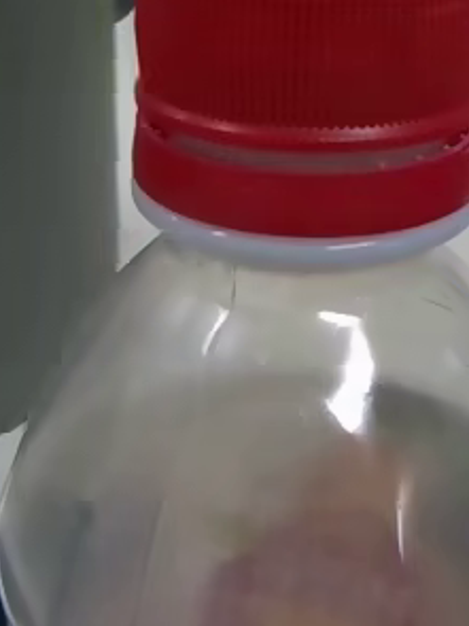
Query: What's the depth to the spot at (73, 170)?
Result: The z-distance from the camera to the spot at (73, 170) is 27.5cm.
Query: In the actual world, the spot at (77, 56) is how far from the spot at (73, 170)?
Result: A string stretched from the spot at (77, 56) to the spot at (73, 170) would measure 4.5cm.
Query: how far away is the spot at (32, 232) from the camera in this shot
Result: The distance from the camera to the spot at (32, 232) is 27.7cm.
Query: Determine whether the spot at (77, 56) is positioned at a distance of less than 50cm from the camera. Yes or no?
Result: yes
Query: closer one? the spot at (35, 111) / the spot at (51, 259)
Result: Of the spot at (51, 259) and the spot at (35, 111), the one nearer the lens is the spot at (35, 111).
